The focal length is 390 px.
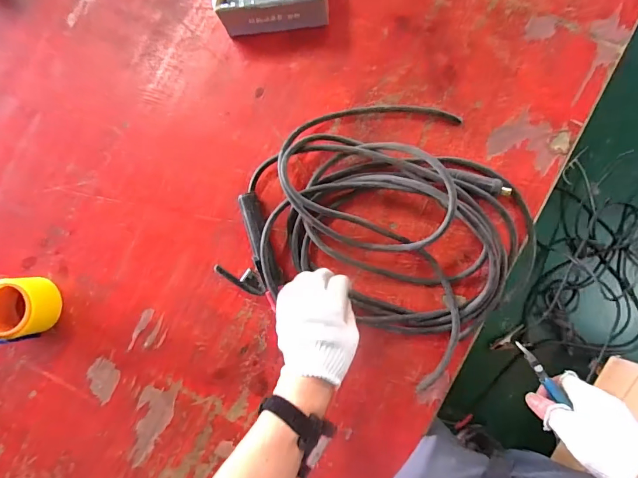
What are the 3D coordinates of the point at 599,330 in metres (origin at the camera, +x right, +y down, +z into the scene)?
(0.881, 0.286, 1.217)

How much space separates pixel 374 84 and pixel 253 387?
51.6cm

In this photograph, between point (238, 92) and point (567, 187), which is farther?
point (567, 187)

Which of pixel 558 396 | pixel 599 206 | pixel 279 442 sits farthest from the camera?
pixel 599 206

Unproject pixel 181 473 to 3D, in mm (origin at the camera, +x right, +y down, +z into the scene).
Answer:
(-221, 377, 623)

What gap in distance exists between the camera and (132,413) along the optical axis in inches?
24.88

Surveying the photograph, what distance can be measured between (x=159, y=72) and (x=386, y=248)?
484 mm

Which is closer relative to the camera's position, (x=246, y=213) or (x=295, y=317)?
(x=295, y=317)

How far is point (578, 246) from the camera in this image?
49.78 inches

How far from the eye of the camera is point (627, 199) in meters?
1.25

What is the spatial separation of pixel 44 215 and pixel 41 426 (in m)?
0.35

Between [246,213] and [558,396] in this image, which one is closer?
[558,396]

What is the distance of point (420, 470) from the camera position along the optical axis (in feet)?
1.71

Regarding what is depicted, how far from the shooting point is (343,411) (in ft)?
1.95

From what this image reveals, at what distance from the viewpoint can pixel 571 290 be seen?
1259 millimetres

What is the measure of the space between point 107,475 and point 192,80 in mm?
669

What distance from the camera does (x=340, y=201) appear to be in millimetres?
603

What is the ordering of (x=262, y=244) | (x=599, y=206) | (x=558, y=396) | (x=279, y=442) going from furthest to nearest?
(x=599, y=206) → (x=262, y=244) → (x=558, y=396) → (x=279, y=442)

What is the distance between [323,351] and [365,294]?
0.498ft

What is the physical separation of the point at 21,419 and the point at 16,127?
0.50 metres

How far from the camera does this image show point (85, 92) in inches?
26.30

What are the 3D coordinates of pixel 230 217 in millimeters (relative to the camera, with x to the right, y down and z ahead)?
(-145, -35, 634)

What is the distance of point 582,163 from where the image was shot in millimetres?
1308
